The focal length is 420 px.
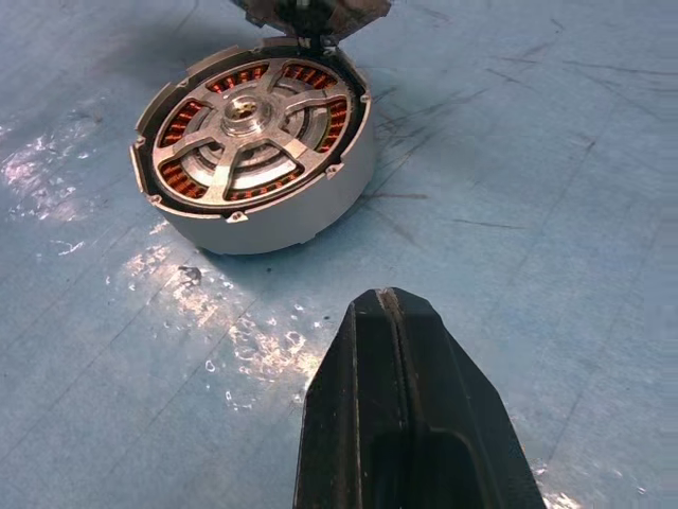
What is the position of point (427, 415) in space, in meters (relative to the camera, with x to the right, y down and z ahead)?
(0.014, 0.023, 0.060)

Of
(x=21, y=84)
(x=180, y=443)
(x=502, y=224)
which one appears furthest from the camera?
(x=21, y=84)

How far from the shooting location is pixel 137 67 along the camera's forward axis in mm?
253

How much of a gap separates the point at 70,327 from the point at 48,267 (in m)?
0.036

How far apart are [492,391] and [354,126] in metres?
0.114

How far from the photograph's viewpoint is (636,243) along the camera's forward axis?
0.144 metres

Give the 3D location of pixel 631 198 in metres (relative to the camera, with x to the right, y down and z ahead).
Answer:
(0.110, -0.021, 0.153)

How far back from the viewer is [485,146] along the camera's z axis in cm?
17.7

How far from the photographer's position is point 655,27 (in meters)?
0.194

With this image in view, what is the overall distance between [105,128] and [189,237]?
11.6 cm

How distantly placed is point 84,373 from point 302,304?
0.283 ft

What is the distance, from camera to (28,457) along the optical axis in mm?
145

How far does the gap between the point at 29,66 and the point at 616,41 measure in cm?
34.9

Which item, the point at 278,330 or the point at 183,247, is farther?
the point at 183,247

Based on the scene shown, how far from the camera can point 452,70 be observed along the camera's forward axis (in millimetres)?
202

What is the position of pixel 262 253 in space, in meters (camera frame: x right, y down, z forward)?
(-0.028, -0.001, 0.169)

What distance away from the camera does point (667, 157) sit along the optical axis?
15.9 centimetres

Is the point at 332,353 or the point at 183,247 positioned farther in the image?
the point at 183,247

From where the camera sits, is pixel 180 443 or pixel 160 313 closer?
pixel 180 443

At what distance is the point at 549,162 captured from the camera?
0.167 metres

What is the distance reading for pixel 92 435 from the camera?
0.145 meters

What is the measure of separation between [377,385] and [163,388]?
11.0cm

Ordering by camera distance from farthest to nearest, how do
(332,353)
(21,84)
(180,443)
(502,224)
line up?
(21,84) > (502,224) > (180,443) > (332,353)
